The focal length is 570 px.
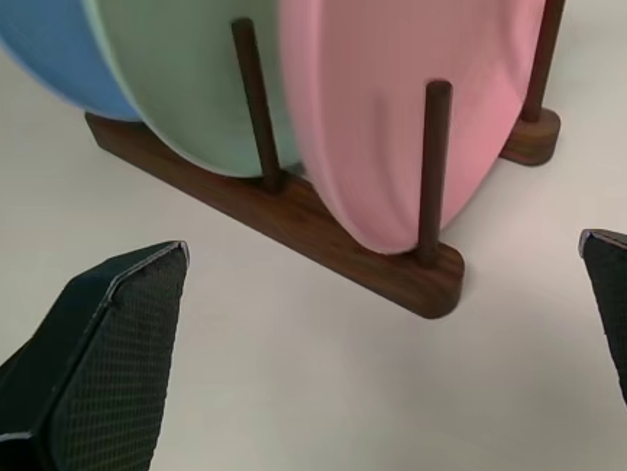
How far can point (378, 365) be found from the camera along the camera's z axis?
0.209m

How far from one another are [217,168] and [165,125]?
0.033 meters

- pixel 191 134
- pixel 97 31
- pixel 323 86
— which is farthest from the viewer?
pixel 191 134

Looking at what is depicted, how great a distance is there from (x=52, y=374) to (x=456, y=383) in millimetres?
163

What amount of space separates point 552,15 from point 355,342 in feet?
0.527

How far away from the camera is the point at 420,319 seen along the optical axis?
8.66 inches

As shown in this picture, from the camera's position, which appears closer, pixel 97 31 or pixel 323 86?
pixel 323 86

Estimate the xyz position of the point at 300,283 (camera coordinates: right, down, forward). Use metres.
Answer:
(-0.005, 0.020, 0.239)

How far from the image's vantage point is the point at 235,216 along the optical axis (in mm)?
266

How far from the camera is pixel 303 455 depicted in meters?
0.191

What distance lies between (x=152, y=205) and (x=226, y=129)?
0.070 meters

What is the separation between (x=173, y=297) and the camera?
0.313 feet

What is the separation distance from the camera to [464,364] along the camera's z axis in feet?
0.672

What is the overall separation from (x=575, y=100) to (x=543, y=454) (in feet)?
0.626

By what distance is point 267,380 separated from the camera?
8.31 inches

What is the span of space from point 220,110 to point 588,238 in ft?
0.540

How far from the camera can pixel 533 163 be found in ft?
0.863

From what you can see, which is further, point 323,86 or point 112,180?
point 112,180

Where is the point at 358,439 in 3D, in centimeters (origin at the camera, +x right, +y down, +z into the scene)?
(1.5, 6.8, 19.2)

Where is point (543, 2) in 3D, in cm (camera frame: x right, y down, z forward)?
(10.3, -10.5, 24.8)

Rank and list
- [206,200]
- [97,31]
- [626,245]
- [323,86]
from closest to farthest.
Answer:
[626,245], [323,86], [97,31], [206,200]

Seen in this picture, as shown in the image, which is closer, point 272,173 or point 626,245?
point 626,245

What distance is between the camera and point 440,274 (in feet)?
0.698
